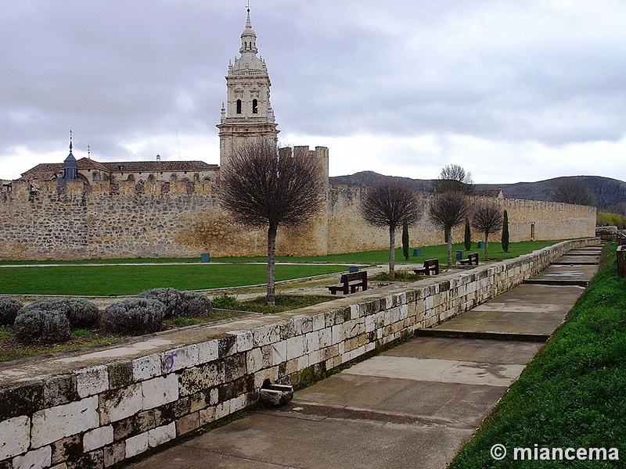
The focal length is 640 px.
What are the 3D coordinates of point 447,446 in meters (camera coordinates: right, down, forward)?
(0.96, 1.51, 4.54)

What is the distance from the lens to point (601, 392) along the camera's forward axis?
398 cm

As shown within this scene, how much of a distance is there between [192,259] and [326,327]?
21361mm

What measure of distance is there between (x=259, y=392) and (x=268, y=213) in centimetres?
708

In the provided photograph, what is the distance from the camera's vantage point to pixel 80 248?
29.1 meters

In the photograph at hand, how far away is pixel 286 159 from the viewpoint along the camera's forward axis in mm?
12695

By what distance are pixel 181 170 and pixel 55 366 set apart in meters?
72.1

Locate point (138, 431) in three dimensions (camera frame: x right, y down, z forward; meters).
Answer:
(-1.18, 1.33, 4.29)

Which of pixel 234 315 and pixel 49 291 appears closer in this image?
pixel 234 315

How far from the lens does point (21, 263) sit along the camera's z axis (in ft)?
84.5

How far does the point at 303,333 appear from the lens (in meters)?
6.37

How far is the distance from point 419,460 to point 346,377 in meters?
2.51

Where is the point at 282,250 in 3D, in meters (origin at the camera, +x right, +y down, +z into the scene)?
(-1.45, 0.75, 29.98)

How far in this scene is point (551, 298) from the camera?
13891 millimetres

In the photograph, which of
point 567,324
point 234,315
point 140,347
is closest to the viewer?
point 140,347

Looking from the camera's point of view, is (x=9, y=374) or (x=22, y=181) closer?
(x=9, y=374)

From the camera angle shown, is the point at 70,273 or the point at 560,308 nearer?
the point at 560,308

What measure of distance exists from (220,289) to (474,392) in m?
8.98

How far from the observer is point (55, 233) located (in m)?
29.1

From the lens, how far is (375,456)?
171 inches

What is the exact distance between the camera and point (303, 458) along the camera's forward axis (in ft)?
14.2

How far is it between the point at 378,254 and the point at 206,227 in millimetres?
8354

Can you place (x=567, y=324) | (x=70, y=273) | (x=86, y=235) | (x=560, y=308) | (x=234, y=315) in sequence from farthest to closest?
(x=86, y=235), (x=70, y=273), (x=560, y=308), (x=234, y=315), (x=567, y=324)
